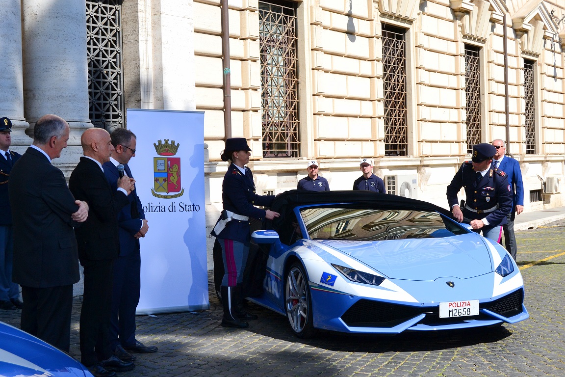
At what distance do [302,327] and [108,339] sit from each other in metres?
1.76

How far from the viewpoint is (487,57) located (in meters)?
20.9

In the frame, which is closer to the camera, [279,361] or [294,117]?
[279,361]

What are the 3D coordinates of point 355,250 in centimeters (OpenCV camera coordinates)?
(65, 55, 586)

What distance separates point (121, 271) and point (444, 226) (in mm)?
3321

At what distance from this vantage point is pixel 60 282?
4.40m

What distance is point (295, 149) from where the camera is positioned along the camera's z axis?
1427cm

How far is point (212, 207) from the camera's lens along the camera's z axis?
36.4 ft

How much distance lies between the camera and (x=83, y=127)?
915 centimetres

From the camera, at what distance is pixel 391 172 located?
1655cm

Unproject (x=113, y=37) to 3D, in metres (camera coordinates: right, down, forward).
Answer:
(-2.76, -2.47, 10.70)

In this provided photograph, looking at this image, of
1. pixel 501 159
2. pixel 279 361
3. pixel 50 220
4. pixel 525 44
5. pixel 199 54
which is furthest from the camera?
pixel 525 44

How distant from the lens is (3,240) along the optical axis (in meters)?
7.52

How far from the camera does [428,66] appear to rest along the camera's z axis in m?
18.0

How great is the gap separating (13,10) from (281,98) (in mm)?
6408

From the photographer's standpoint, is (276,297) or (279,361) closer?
(279,361)

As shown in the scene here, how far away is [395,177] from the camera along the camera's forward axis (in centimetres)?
1642

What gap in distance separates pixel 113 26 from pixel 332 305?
7.08m

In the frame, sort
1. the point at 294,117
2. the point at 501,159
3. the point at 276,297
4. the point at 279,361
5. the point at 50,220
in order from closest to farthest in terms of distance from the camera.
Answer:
the point at 50,220 < the point at 279,361 < the point at 276,297 < the point at 501,159 < the point at 294,117

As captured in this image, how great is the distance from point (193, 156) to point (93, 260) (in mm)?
2877

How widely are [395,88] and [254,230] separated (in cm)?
1097

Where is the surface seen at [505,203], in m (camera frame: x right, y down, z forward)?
(2.77, 0.19, 8.12)
